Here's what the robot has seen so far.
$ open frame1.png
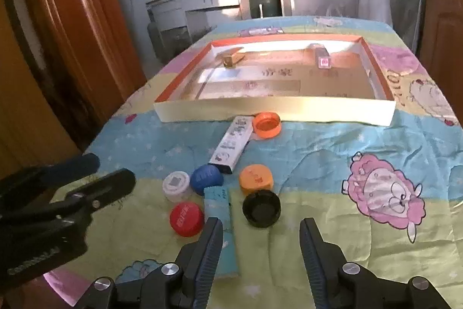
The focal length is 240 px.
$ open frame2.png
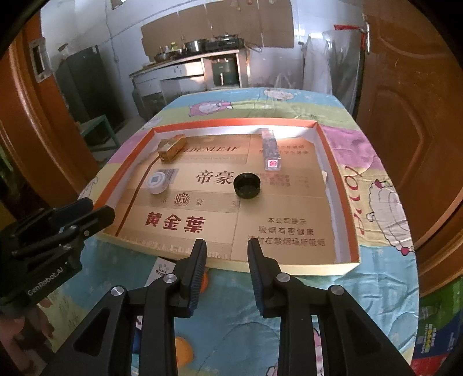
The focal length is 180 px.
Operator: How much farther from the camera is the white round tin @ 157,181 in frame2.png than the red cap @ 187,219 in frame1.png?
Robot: 0.036 m
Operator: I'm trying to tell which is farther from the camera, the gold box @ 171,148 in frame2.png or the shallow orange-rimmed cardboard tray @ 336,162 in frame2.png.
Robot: The gold box
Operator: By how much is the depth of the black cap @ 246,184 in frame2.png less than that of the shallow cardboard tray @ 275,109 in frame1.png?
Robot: 0.053 m
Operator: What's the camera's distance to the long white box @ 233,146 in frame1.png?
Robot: About 0.237 m
